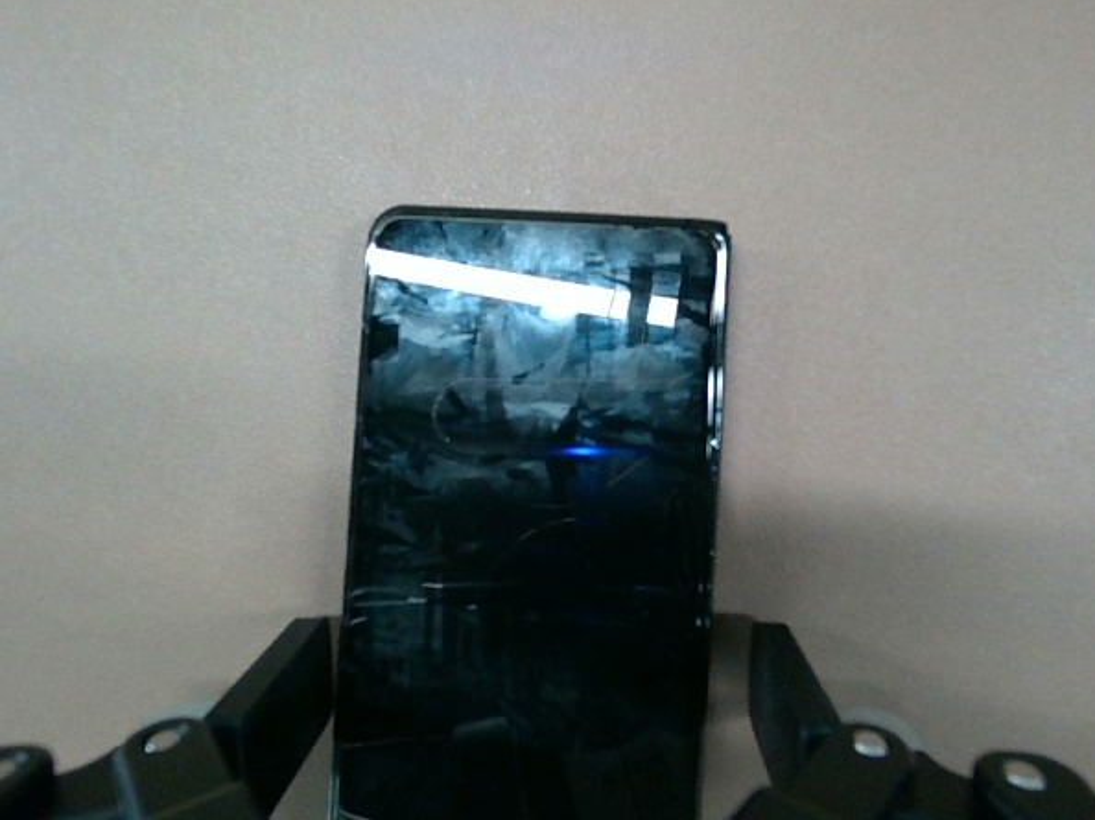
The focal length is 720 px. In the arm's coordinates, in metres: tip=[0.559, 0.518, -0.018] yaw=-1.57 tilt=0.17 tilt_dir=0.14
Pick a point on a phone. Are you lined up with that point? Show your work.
Phone: at (522, 673)
Spot straight below the gripper: (547, 640)
Error right in the picture: about -0.003 m
Error up in the picture: about 0.002 m
Picture right, in the arm's axes = (cos(yaw), sin(yaw)) = (cos(-1.57), sin(-1.57)) = (0.001, -1.000)
Picture up, in the arm's axes = (-sin(yaw), cos(yaw)) = (1.000, 0.001)
Move = error right * picture right + error up * picture up = -0.003 * (0.001, -1.000) + 0.002 * (1.000, 0.001) = (0.002, 0.003) m
New position = tip + move = (0.559, 0.518) + (0.002, 0.003) = (0.561, 0.521) m
Distance to move = sqrt(0.002^2 + 0.003^2) = 0.004 m
Lined up (within 0.02 m)? 0.004 < 0.02, so yes
